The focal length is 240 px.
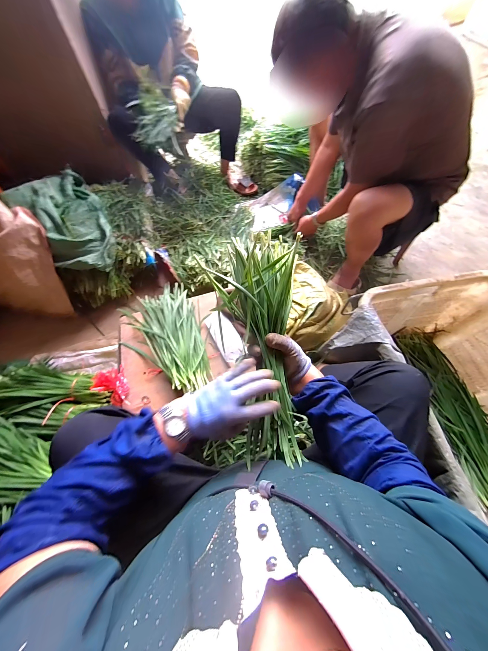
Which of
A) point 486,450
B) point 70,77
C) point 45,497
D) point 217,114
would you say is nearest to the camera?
point 45,497

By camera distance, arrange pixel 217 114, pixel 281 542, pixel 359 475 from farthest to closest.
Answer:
pixel 217 114 → pixel 359 475 → pixel 281 542

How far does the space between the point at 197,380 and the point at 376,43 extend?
984 mm

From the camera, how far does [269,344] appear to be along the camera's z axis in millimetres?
435

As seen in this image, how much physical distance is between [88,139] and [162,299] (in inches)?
38.76

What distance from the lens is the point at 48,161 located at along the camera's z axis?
45.07 inches

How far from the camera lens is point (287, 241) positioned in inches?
47.07

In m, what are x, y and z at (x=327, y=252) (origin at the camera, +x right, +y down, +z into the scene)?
(0.406, -0.355, 1.162)

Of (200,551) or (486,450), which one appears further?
(486,450)

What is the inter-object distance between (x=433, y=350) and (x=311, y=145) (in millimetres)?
1078

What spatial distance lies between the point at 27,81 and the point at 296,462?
5.498ft

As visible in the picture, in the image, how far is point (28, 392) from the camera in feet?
2.413

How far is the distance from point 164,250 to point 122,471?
115.2cm

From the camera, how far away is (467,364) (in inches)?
34.54

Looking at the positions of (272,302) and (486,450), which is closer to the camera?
(272,302)

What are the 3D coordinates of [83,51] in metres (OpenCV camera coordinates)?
(-0.678, -1.156, 1.006)

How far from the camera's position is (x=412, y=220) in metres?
0.845

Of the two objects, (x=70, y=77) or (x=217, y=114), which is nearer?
(x=70, y=77)

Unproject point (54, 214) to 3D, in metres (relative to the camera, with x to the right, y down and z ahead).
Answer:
(-0.726, -0.426, 0.912)

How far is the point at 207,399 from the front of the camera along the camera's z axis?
0.397 meters

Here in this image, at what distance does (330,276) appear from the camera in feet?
3.716

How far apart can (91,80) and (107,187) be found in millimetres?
406

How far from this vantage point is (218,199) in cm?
139.2
